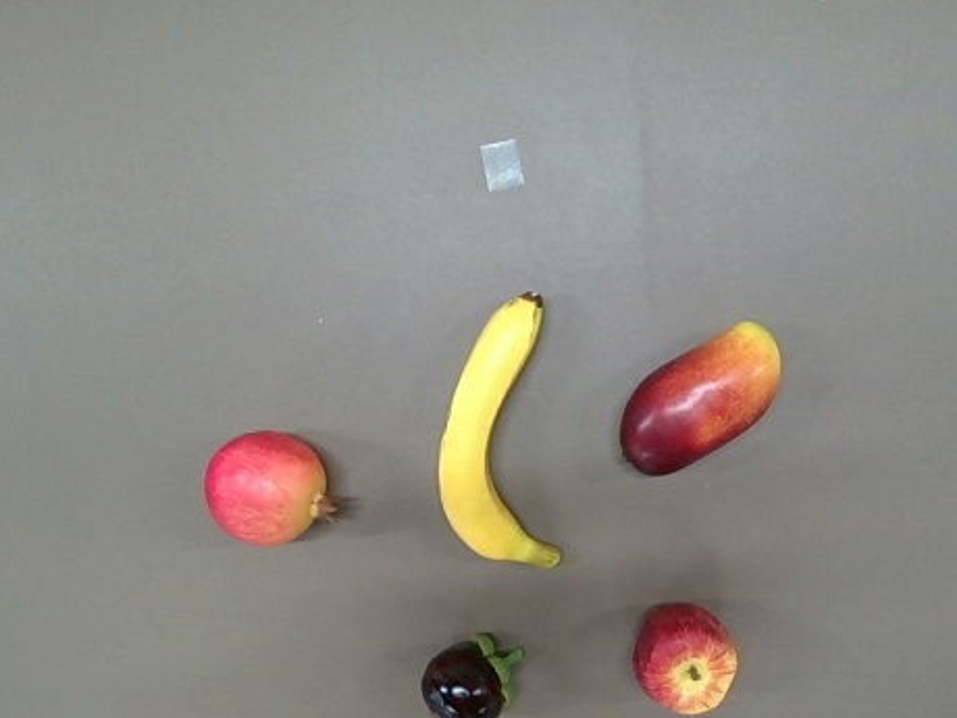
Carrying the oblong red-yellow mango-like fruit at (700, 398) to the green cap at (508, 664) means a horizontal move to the left in the frame.
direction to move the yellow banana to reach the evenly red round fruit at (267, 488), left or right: left
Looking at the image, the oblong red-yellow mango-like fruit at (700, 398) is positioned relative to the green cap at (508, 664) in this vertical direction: up.
